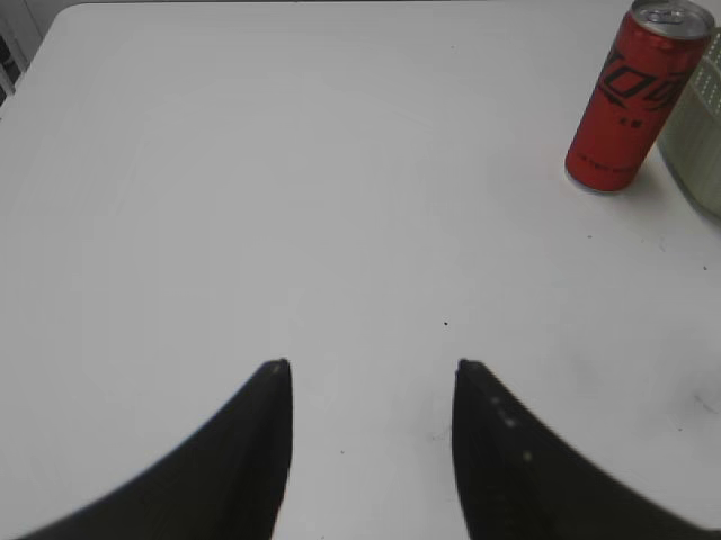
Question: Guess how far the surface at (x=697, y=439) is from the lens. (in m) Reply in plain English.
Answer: The surface at (x=697, y=439) has a depth from the camera of 0.332m.

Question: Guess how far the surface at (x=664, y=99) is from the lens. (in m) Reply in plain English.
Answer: The surface at (x=664, y=99) has a depth from the camera of 0.400m.

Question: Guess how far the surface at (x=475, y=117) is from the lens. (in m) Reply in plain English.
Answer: The surface at (x=475, y=117) has a depth from the camera of 0.521m.

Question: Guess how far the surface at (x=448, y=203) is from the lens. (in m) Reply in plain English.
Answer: The surface at (x=448, y=203) has a depth from the camera of 0.452m.

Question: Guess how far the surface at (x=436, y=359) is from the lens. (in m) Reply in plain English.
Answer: The surface at (x=436, y=359) has a depth from the camera of 0.364m.

